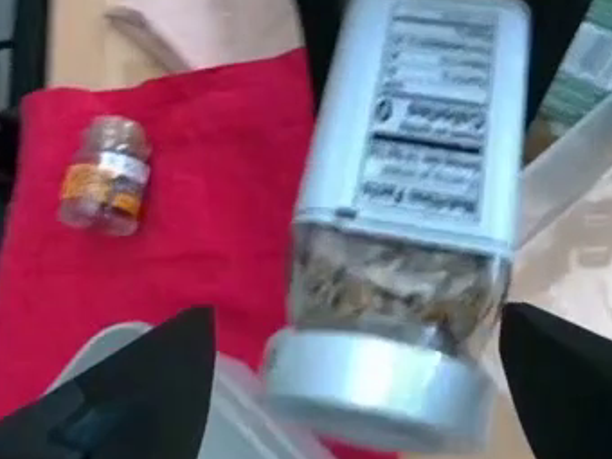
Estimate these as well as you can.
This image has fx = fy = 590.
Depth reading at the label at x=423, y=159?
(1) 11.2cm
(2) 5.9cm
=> 1
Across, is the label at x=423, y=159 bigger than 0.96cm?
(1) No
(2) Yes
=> 2
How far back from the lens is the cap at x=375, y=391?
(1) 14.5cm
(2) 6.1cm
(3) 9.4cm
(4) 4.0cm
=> 3
